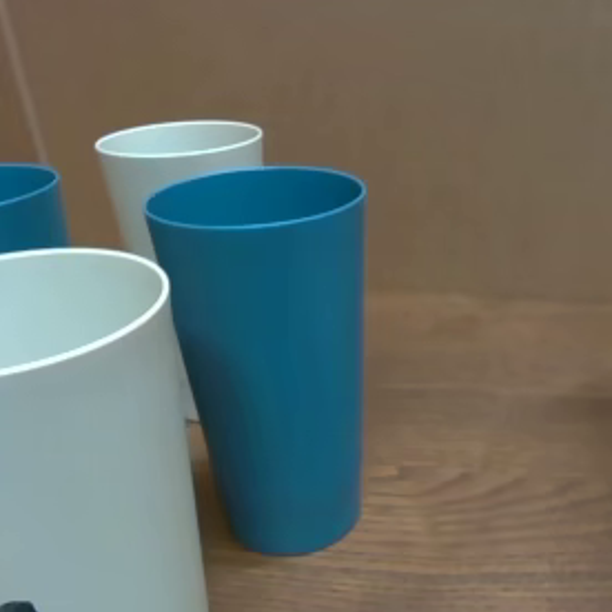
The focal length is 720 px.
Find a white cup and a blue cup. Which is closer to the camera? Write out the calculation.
White cup: pixel (60, 484), depth ≈ 18.9 cm
Blue cup: pixel (258, 227), depth ≈ 25.5 cm
Comparison: 18.9 < 25.5
Closer: white cup
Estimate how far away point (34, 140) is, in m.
0.612
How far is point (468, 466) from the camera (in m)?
0.406
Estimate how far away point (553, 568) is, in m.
0.335
